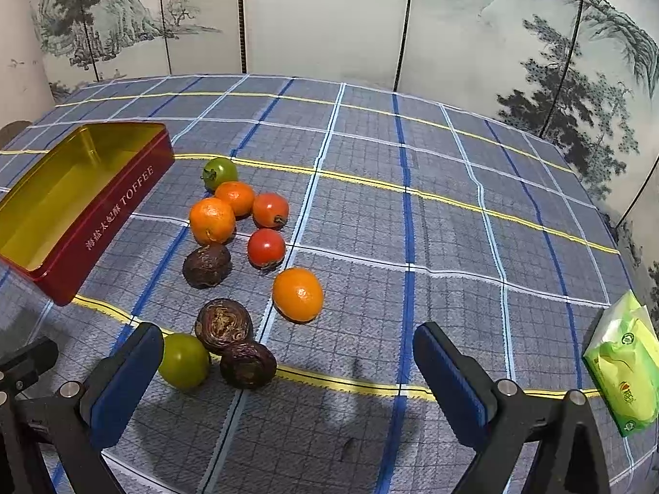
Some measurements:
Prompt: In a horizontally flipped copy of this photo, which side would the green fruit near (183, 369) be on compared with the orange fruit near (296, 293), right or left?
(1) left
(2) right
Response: (2) right

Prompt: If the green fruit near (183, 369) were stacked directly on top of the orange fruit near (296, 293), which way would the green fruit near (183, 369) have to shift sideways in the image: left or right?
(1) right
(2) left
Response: (1) right

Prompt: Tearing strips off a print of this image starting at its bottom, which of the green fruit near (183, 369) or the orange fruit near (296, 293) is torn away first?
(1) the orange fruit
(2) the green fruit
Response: (2) the green fruit

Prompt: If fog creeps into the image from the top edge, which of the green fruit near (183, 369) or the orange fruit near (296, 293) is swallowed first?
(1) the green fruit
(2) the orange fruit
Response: (2) the orange fruit

